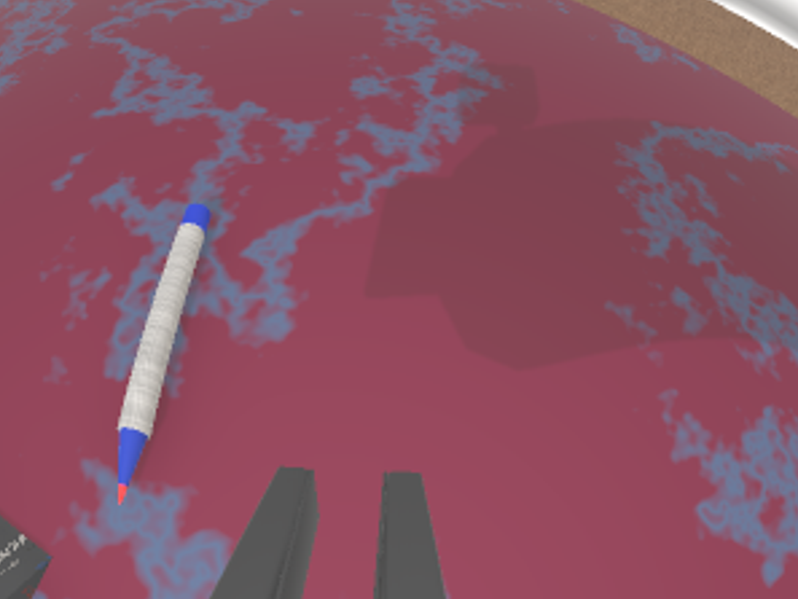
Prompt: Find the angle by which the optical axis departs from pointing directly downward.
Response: 36°.

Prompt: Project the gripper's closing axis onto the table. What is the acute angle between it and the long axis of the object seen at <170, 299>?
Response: 89°.

